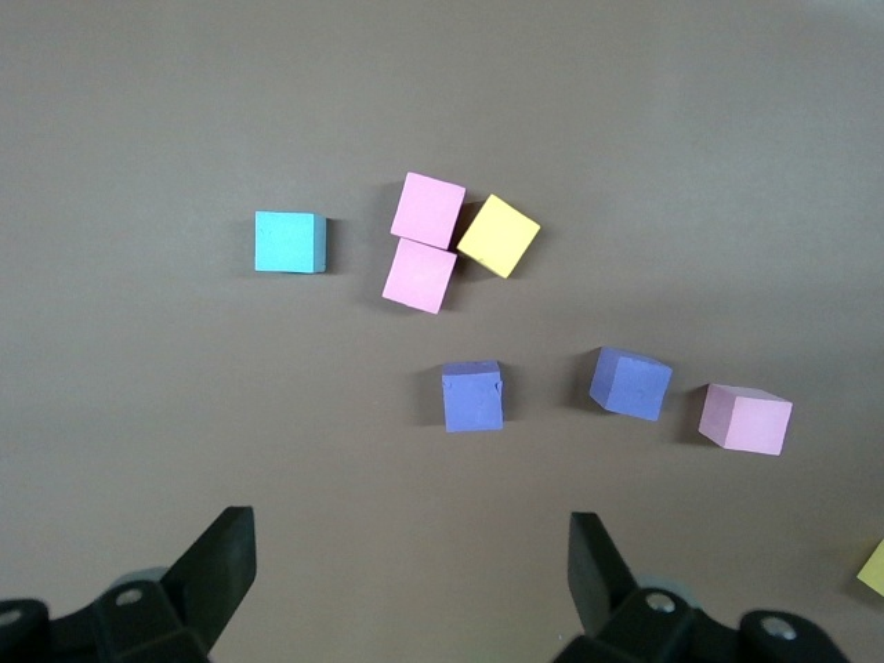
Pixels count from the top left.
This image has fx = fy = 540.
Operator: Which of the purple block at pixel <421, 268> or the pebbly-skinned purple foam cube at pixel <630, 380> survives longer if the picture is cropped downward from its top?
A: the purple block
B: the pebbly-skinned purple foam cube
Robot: B
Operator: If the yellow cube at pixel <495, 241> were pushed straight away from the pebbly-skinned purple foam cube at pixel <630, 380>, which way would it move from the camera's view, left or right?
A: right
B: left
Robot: B
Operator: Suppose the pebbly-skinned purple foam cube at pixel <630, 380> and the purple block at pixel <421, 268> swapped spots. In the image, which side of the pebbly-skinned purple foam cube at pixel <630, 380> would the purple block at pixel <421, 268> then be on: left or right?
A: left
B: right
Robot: B
